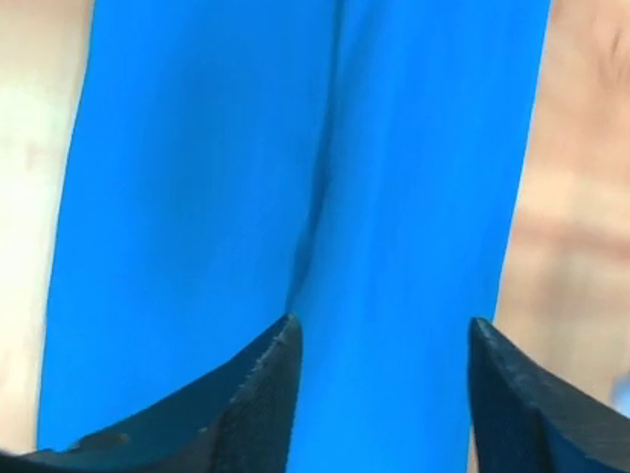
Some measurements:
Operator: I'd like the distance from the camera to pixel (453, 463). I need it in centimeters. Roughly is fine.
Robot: about 30 cm
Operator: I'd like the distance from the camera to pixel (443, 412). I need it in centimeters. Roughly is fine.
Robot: about 30 cm
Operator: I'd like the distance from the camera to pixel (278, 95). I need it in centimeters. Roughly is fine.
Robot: about 23 cm
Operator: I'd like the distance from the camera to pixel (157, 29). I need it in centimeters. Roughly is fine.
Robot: about 22 cm
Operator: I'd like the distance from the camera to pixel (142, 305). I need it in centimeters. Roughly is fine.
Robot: about 24 cm
